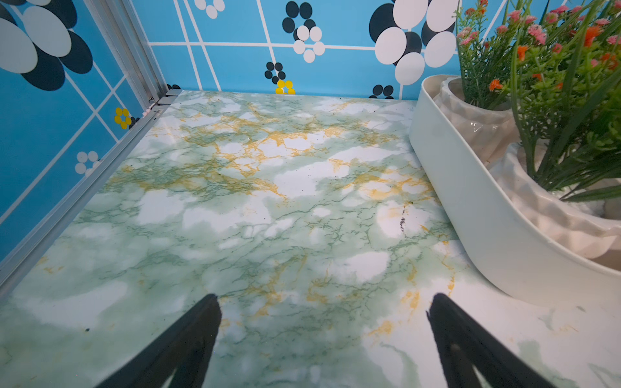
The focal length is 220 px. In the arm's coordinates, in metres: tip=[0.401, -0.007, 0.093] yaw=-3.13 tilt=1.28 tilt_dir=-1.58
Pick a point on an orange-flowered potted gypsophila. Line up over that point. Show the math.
Orange-flowered potted gypsophila: at (557, 174)
Going straight down, the gripper lands at: (313, 349)
Error right in the picture: about 0.176 m
Error up in the picture: about 0.085 m
Picture right, in the arm's axes = (cos(yaw), sin(yaw)) = (cos(-3.13), sin(-3.13)) = (-1.000, -0.012)
Picture up, in the arm's axes = (-sin(yaw), cos(yaw)) = (0.012, -1.000)
Move = error right * picture right + error up * picture up = 0.176 * (-1.000, -0.012) + 0.085 * (0.012, -1.000) = (-0.175, -0.087) m
Target = tip + move = (0.401, -0.007) + (-0.175, -0.087) = (0.226, -0.094) m
Length of the move = sqrt((-0.175)^2 + (-0.087)^2) = 0.195 m
Already lined up (within 0.02 m)? 0.195 >= 0.02, so no
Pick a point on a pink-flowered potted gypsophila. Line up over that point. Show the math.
Pink-flowered potted gypsophila: at (475, 108)
Going straight down, the gripper lands at: (313, 349)
Error right in the picture: about 0.159 m
Error up in the picture: about 0.175 m
Picture right, in the arm's axes = (cos(yaw), sin(yaw)) = (cos(-3.13), sin(-3.13)) = (-1.000, -0.012)
Picture up, in the arm's axes = (-sin(yaw), cos(yaw)) = (0.012, -1.000)
Move = error right * picture right + error up * picture up = 0.159 * (-1.000, -0.012) + 0.175 * (0.012, -1.000) = (-0.157, -0.177) m
Target = tip + move = (0.401, -0.007) + (-0.157, -0.177) = (0.244, -0.184) m
Length of the move = sqrt((-0.157)^2 + (-0.177)^2) = 0.237 m
Already lined up (within 0.02 m)? 0.237 >= 0.02, so no
